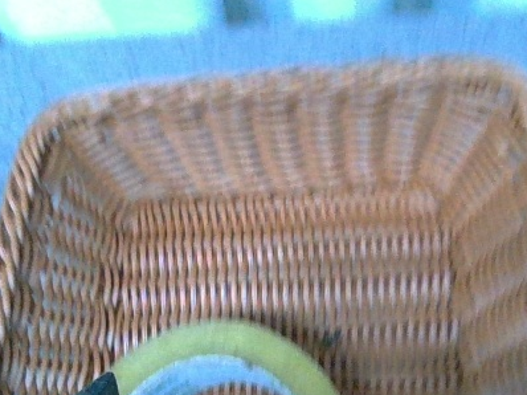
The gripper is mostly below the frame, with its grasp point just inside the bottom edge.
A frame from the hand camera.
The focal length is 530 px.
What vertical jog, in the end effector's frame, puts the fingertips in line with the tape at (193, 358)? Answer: 6.3 centimeters down
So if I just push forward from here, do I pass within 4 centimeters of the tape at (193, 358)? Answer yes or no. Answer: no
